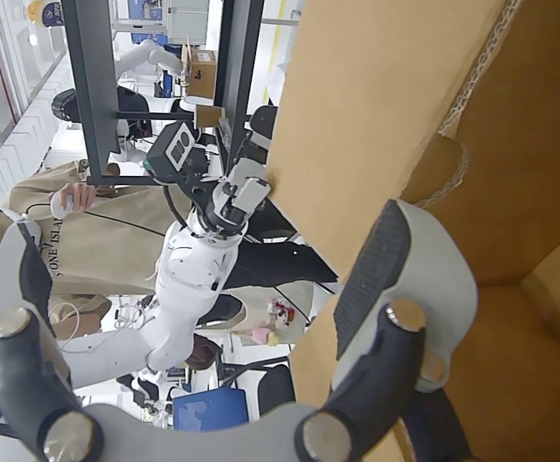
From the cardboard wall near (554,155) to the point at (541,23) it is 8.9 centimetres.
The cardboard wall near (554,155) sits 20.6 centimetres from the camera.
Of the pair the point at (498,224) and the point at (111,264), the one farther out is the point at (111,264).
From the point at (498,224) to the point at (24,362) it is 26.7 centimetres.
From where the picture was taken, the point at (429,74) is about 17.1 centimetres away.
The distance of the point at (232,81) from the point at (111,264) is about 55.8 centimetres.
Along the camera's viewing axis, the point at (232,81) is 71.8 centimetres out.
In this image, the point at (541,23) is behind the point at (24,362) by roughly 7.8 centimetres.
